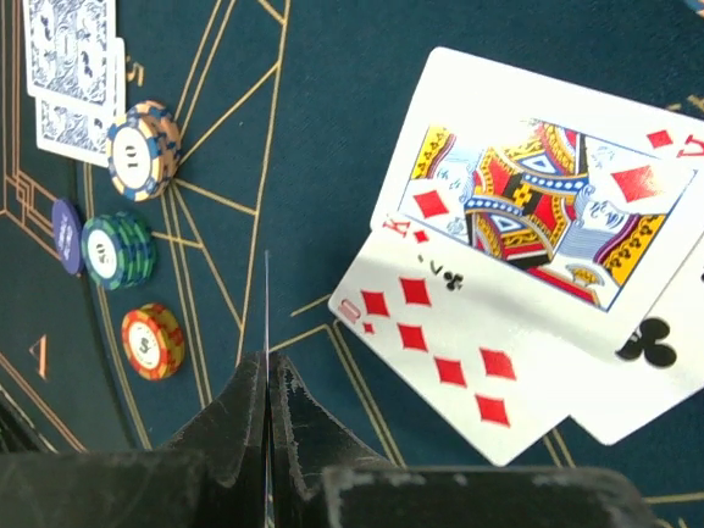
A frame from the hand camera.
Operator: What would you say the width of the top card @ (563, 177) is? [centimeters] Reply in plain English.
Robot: It measures about 8.8 cm.
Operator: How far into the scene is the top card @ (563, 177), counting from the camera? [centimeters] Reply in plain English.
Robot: Maybe 15.0 cm.
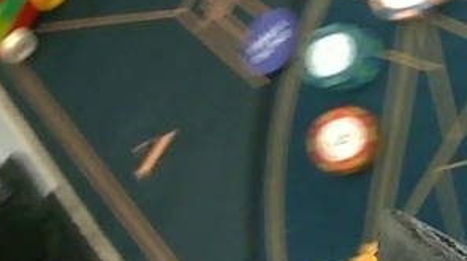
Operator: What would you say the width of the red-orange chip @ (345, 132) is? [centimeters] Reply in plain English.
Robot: It measures about 4.6 cm.
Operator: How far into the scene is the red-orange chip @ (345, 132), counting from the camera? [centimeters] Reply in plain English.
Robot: Maybe 42.8 cm.
